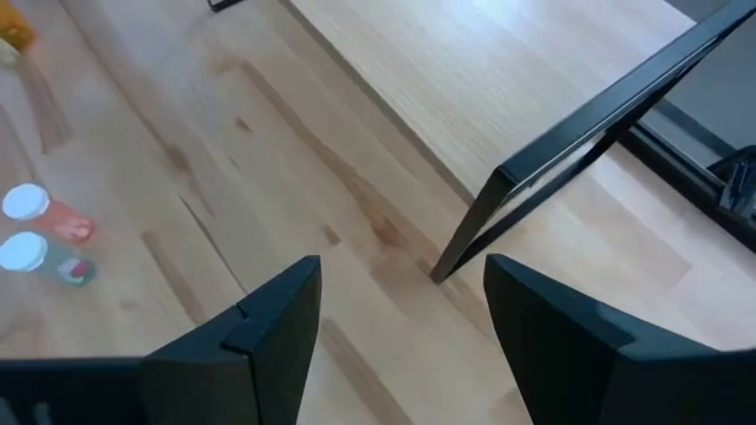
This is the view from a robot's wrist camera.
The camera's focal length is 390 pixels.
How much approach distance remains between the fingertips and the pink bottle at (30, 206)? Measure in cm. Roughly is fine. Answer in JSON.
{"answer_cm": 15}
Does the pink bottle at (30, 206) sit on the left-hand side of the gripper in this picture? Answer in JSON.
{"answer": true}
